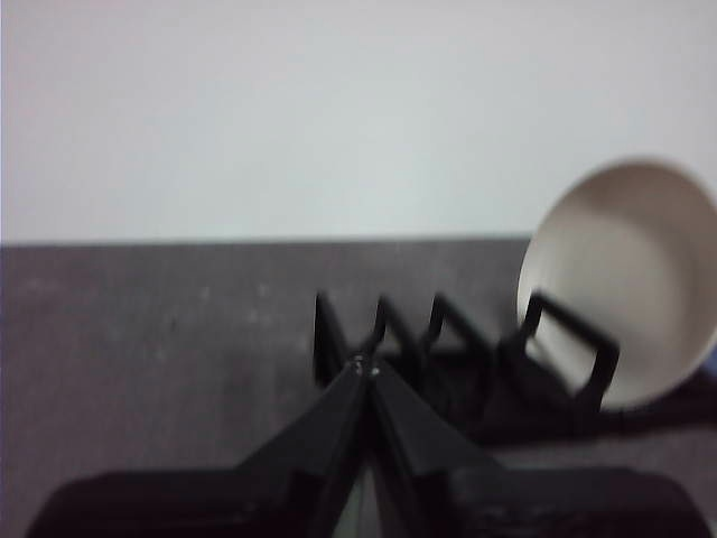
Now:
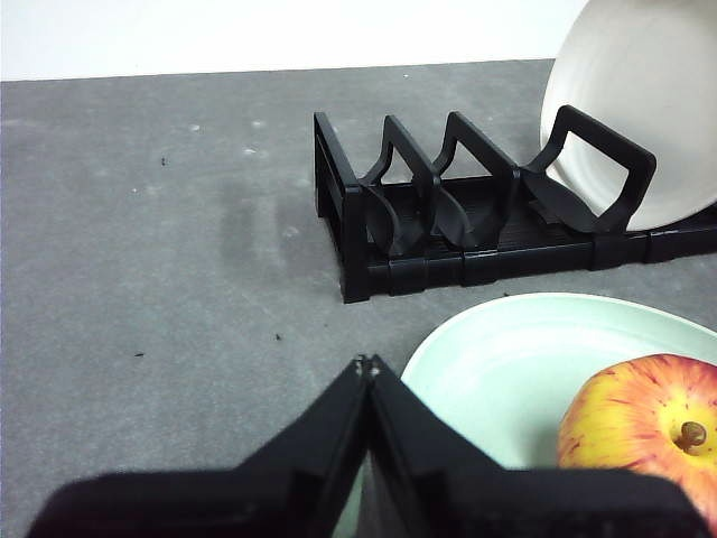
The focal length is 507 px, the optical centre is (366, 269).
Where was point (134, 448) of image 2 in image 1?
out of view
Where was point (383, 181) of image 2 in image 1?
[376, 348]
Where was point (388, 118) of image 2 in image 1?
[381, 299]
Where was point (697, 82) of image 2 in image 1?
[648, 277]
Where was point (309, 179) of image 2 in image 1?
[308, 346]
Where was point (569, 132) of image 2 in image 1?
[543, 312]
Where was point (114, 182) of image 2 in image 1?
[127, 344]
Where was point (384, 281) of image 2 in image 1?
hidden
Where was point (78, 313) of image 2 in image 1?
hidden
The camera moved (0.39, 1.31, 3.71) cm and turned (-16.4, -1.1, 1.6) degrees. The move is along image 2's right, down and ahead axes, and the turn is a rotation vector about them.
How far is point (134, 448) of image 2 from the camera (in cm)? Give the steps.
Match in image 1: out of view, so can't triangulate
Estimated depth ~ 22.7 cm
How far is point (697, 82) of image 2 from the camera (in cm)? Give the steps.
Match in image 1: (648, 277)
Lens distortion: small
With the camera's turn undone = (648, 277) rotated by (16.4, 1.1, -1.6) degrees = (671, 119)
Shift in y = 119 - 82 = 37 px
Pixels from centre = 119 - 269 = -150 px
Depth = (focal length * move down - pixels from centre * move ahead) / shift = (507 * 1.31 - (-150) * 3.71) / 37 = (664.17 - (-556.5)) / 37 = 1220.67 / 37 = 33.0 cm
